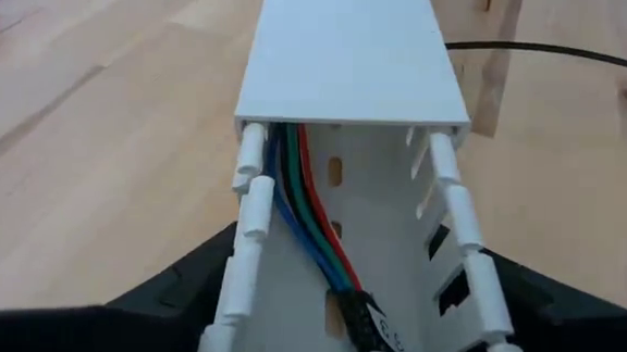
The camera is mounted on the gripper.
(1) farther from camera: pixel (x=174, y=268) or pixel (x=100, y=179)? Answer in JSON.
Solution: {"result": "pixel (x=100, y=179)"}
(2) Can you tell how far pixel (x=503, y=225) is from the camera? Measure in m. Answer in JSON.
Solution: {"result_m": 0.122}
(3) Which is closer: pixel (x=373, y=176), pixel (x=316, y=309)? Answer in JSON.
Solution: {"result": "pixel (x=316, y=309)"}
(4) What's the z-distance of pixel (x=324, y=75) from the camera? Measure in m. Answer in JSON.
Solution: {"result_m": 0.088}
(5) camera to pixel (x=320, y=16) distance pls
Measure in m. Answer in JSON.
Solution: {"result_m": 0.105}
(6) Q: distance between pixel (x=373, y=176) and pixel (x=316, y=309)? Measure in m. Answer in JSON.
Solution: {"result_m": 0.049}
(7) How far apart are pixel (x=324, y=75) and pixel (x=174, y=268) in real space, point to point? Measure in m. Answer in JSON.
Solution: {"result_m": 0.057}
